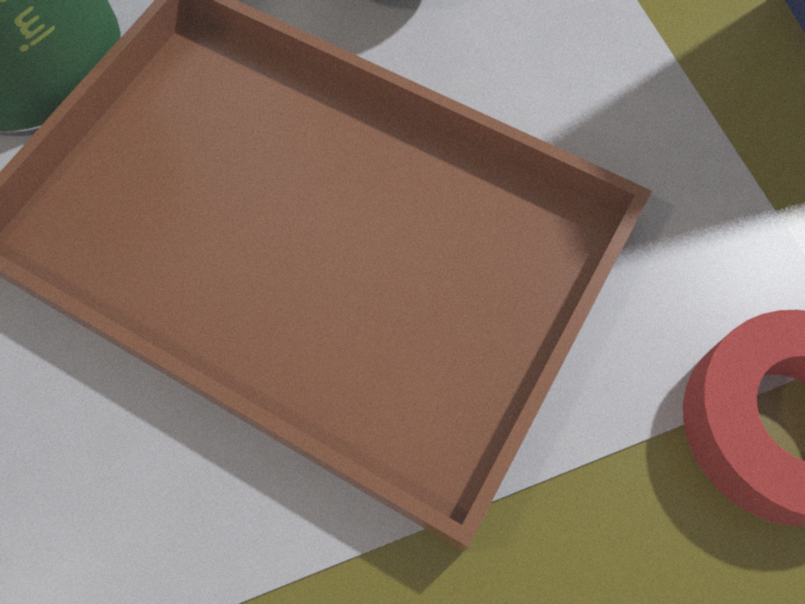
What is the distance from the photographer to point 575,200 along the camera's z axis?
262mm

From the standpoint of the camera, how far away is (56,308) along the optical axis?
0.808 ft

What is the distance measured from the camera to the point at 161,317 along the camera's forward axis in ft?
0.809

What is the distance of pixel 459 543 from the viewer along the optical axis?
207 millimetres

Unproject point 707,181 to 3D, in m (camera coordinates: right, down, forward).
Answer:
(0.109, -0.043, 0.268)

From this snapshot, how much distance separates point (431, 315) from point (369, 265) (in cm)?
2.8

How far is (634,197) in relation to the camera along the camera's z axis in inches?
9.66

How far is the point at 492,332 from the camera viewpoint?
243 mm

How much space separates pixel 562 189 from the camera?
26.3 centimetres

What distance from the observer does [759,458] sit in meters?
0.211

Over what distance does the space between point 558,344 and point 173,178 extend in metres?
0.147

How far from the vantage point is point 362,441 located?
23.0cm

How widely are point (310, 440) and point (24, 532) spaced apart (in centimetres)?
9.2

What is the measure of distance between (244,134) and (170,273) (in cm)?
5.9

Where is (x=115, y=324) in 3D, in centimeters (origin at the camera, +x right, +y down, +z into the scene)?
(-8.8, 0.7, 23.0)

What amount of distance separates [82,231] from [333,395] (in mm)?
106

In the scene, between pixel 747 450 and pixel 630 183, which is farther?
pixel 630 183

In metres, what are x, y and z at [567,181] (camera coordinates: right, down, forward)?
(0.057, -0.042, 0.259)

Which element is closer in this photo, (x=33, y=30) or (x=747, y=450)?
(x=747, y=450)

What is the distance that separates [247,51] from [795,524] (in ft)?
0.811

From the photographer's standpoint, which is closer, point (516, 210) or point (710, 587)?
point (710, 587)
